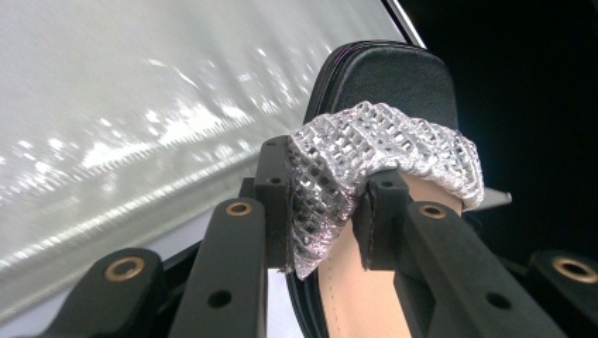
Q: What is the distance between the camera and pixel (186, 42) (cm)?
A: 39.0
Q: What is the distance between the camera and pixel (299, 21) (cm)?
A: 55.1
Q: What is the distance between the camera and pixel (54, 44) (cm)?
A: 29.7
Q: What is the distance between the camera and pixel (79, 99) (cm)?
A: 29.3
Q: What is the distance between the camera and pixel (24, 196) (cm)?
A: 24.5
